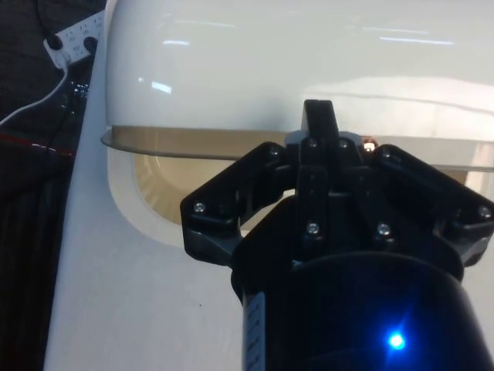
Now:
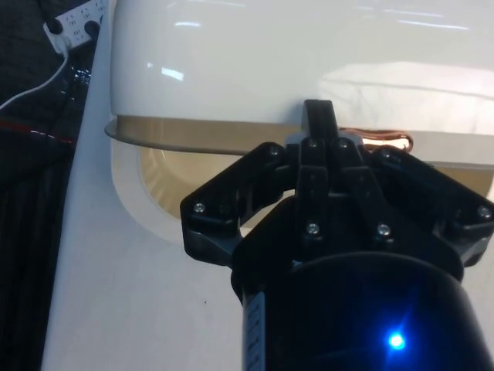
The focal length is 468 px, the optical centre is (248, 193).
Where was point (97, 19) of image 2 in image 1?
[96, 35]
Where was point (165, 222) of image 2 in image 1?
[161, 226]
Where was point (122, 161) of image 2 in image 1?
[118, 169]
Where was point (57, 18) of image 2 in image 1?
[57, 34]
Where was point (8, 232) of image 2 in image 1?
[10, 243]
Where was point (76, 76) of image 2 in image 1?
[76, 90]
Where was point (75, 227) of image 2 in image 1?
[75, 234]
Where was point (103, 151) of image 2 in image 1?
[101, 161]
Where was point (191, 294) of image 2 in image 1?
[187, 297]
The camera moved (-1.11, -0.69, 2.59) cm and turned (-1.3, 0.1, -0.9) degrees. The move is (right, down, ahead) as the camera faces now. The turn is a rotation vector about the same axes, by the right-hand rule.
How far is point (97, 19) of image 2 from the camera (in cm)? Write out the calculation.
Same point in image 1: (96, 35)
Lens distortion: small
With the camera's turn undone = (96, 35) rotated by (1.3, -0.1, 0.9) degrees = (96, 21)
Parallax in y = 21 − 19 = 2 px, too small to triangulate
Depth by eye ≈ 124.7 cm
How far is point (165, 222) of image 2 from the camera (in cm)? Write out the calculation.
Same point in image 1: (161, 226)
Lens distortion: small
With the camera's turn undone = (161, 226) rotated by (1.3, -0.1, 0.9) degrees = (160, 214)
Parallax in y = 214 − 222 = -8 px, too small to triangulate
Depth by eye ≈ 40.4 cm
